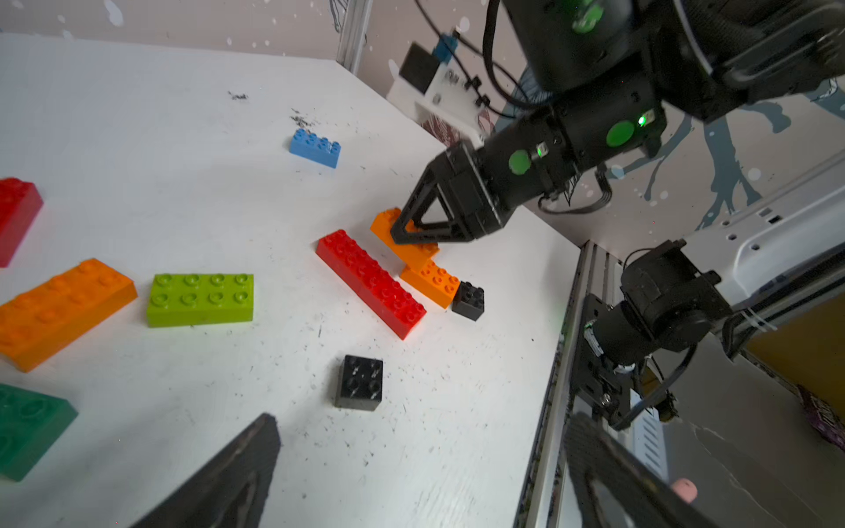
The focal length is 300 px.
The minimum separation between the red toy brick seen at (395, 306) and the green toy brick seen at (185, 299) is 7.5 cm.
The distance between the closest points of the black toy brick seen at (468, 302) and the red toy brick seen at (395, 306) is 5.4 cm.
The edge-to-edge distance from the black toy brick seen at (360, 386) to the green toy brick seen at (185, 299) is 7.8 cm.
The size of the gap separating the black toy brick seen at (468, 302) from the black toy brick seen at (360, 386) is 12.1 cm.
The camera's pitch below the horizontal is 40 degrees.
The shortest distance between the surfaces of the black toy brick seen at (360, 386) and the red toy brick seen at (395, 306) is 4.6 cm.
